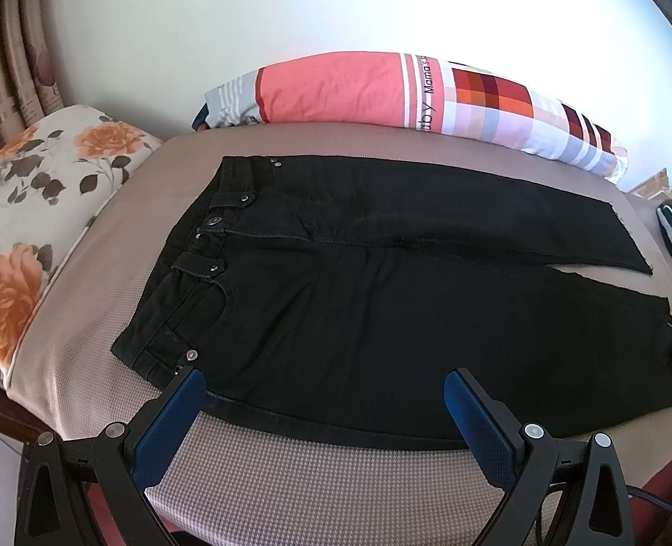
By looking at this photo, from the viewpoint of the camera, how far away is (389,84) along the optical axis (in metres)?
0.449

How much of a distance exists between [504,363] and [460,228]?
0.486 feet

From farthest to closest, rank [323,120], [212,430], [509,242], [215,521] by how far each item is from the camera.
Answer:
[323,120]
[509,242]
[212,430]
[215,521]

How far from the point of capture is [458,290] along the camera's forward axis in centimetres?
26.7

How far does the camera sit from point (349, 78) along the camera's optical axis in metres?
0.459

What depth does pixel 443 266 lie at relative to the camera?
0.284 m

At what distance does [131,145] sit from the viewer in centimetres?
47.5

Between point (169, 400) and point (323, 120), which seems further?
point (323, 120)

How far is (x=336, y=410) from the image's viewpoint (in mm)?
198

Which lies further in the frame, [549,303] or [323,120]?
[323,120]

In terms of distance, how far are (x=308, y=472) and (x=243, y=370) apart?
9.6cm

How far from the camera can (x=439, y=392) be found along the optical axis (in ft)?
0.673

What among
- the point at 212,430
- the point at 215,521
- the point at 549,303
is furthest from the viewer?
the point at 549,303

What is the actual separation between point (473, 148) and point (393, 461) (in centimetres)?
53.6

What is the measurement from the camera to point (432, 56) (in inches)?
17.64

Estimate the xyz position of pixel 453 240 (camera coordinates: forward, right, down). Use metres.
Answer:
(0.291, 0.127, -0.036)

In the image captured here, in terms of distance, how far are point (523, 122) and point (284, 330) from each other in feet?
1.877

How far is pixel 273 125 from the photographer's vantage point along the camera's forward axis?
0.535 metres

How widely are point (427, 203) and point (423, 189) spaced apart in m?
0.033

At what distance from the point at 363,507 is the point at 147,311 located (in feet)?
0.833

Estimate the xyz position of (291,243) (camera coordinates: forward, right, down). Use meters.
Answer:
(0.300, -0.046, -0.031)

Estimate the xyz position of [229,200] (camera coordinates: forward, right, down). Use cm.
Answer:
(33.8, -13.4, -9.2)

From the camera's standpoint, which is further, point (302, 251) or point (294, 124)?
point (294, 124)
